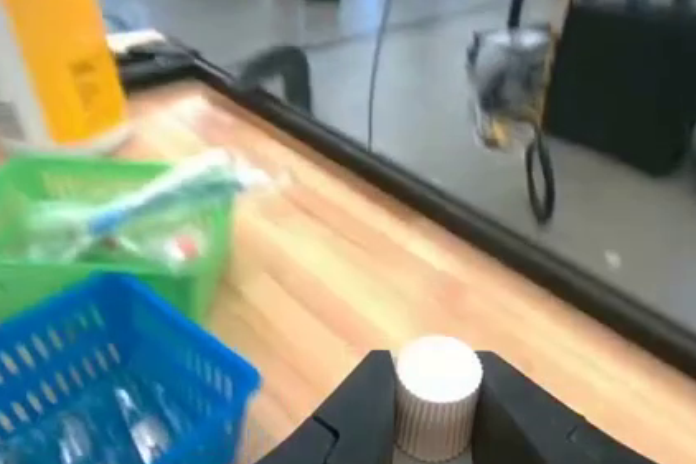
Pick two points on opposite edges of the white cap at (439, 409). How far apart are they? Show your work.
True size ≈ 2.2 cm
Edges: (439, 336), (439, 461)
Size in the image = 461 - 336 = 125 px
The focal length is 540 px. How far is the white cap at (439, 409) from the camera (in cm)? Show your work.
Depth = focal length · true size / size in the image = 540 · 2.2 / 125 = 9.5 cm
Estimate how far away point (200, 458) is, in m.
0.220
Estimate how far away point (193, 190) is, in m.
0.307
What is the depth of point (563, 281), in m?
0.353
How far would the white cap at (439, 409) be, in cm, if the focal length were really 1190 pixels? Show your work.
Depth = focal length · true size / size in the image = 1190 · 2.2 / 125 = 20.9 cm
